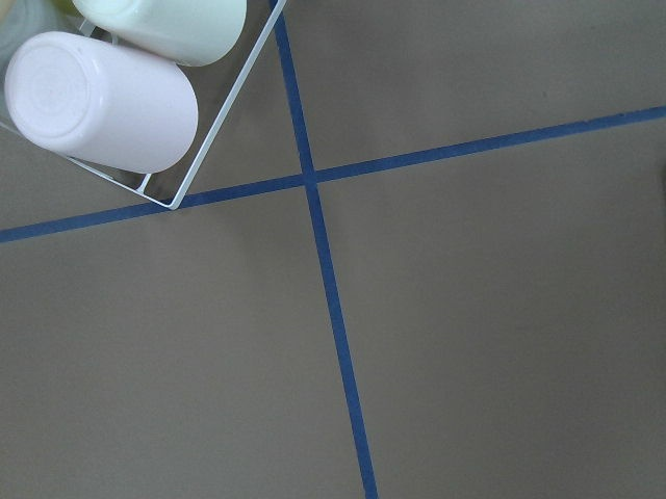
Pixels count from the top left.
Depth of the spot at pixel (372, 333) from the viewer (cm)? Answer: 39 cm
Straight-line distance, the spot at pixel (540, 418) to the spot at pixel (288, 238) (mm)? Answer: 250 mm
